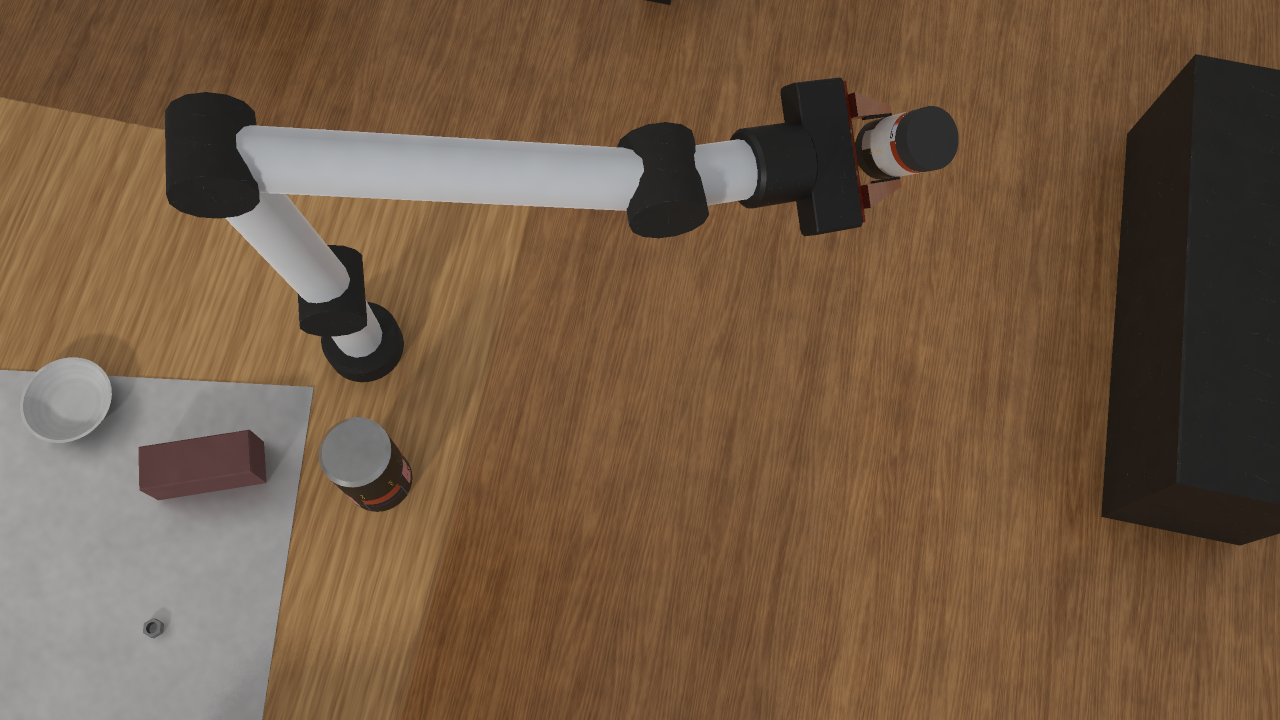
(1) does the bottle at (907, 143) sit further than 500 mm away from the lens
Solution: Yes
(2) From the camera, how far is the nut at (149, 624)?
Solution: Close to 1050 mm.
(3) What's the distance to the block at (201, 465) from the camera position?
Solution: I'd estimate 1057 mm.
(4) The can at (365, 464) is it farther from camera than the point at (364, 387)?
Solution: No
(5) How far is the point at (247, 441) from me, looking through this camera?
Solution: 1066 mm, roughly.
